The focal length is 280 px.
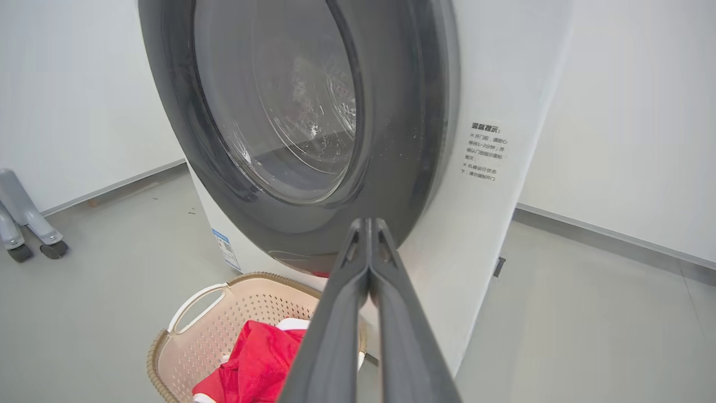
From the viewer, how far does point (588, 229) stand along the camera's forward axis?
79.2 centimetres

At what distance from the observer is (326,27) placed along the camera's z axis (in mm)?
293

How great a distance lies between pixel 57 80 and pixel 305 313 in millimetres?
1091

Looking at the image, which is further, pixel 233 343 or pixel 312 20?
pixel 233 343

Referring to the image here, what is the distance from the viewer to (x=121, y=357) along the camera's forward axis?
538 mm

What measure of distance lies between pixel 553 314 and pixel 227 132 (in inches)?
29.41

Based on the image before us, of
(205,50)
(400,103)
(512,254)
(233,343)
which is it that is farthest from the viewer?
(512,254)

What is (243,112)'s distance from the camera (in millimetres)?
418

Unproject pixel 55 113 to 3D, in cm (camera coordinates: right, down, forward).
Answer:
(-96.0, -35.6, 81.6)

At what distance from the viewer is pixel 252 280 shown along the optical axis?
517mm

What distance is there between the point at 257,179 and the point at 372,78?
27.0 cm

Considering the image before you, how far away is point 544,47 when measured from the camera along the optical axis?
19.3 cm

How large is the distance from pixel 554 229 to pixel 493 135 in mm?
791

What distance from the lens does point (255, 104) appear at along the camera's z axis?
1.345 ft

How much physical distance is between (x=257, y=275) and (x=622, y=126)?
0.901 meters

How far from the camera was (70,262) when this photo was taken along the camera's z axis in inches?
31.58

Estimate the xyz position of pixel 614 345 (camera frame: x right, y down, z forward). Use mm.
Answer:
(514, 241, 513)

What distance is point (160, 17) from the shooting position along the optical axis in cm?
33.9

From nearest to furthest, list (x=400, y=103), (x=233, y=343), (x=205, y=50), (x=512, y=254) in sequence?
(x=400, y=103) < (x=205, y=50) < (x=233, y=343) < (x=512, y=254)

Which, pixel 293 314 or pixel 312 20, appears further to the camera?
pixel 293 314

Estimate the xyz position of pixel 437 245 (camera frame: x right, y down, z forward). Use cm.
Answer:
(9.7, 2.5, 32.7)

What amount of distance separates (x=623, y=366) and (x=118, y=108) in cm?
160.2

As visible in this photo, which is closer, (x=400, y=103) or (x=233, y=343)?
(x=400, y=103)
